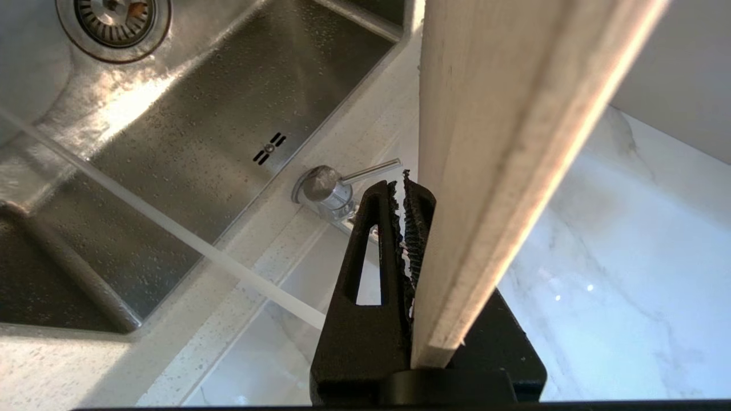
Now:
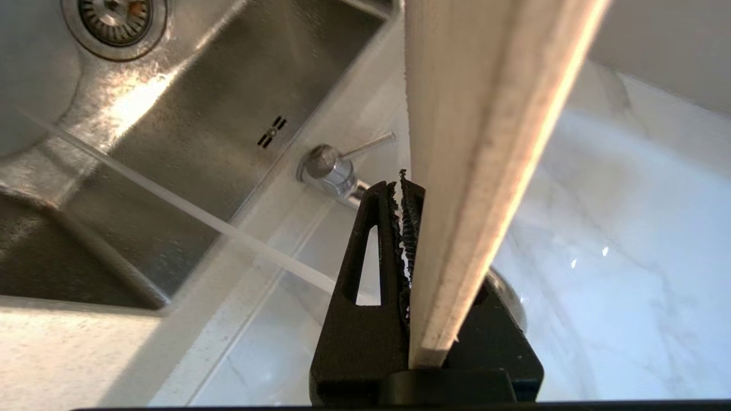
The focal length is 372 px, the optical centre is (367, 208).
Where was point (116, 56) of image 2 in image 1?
[111, 57]
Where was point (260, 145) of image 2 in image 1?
[256, 161]
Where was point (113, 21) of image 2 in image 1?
[111, 21]
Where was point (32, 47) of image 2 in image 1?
[19, 40]
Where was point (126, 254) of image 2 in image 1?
[99, 268]
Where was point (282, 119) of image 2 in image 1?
[281, 135]
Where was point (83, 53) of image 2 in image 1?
[75, 51]
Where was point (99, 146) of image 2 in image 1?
[81, 150]
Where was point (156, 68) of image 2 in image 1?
[153, 73]
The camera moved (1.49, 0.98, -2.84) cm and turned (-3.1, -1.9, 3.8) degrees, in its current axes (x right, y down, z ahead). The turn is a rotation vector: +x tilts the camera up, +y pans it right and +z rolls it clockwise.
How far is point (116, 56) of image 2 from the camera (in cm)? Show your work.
Match in image 1: (111, 57)
Lens distortion: small
Corrected for the turn = (111, 57) rotated by (3.1, 1.9, -3.8) degrees = (113, 54)
Parallax in x = 113 - 116 = -3 px, too small to triangulate
Estimated depth ~ 56.0 cm
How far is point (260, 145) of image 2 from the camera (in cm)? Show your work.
Match in image 1: (256, 161)
Lens distortion: small
Corrected for the turn = (256, 161) rotated by (3.1, 1.9, -3.8) degrees = (265, 148)
Parallax in x = 265 - 260 = 5 px, too small to triangulate
Estimated depth ~ 56.5 cm
